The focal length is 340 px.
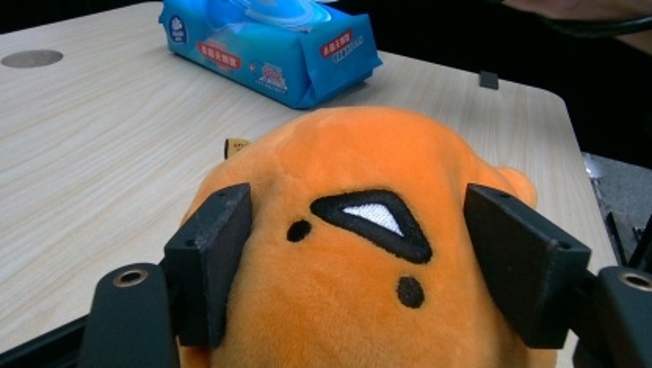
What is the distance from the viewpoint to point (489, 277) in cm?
8.5

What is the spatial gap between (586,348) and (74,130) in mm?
314

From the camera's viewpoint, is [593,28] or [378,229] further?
[593,28]

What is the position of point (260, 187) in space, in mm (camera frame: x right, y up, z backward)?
(-18, -1, -96)

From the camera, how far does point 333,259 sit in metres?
0.079

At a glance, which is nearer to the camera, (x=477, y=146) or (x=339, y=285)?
(x=339, y=285)

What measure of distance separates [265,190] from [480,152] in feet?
0.772

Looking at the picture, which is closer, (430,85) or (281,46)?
(281,46)

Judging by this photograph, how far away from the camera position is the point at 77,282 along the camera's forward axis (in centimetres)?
16.3

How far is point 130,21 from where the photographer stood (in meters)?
0.448

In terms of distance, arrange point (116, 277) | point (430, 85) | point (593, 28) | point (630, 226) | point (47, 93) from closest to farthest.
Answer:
point (116, 277), point (593, 28), point (47, 93), point (430, 85), point (630, 226)

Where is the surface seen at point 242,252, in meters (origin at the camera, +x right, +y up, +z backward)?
(-0.021, -0.017, -0.086)

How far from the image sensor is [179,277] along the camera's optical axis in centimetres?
6.8

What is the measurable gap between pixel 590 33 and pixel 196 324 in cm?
34.9

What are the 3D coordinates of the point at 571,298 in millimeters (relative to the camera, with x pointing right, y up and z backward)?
(50, -23, -68)

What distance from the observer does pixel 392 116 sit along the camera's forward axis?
10.4 centimetres

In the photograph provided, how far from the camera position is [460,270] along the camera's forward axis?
3.19 inches

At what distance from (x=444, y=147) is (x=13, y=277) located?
7.97 inches

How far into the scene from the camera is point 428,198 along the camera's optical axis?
88 mm

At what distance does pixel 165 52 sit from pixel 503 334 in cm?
41.5

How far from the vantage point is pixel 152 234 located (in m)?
0.188

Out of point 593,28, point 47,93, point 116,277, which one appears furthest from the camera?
point 47,93
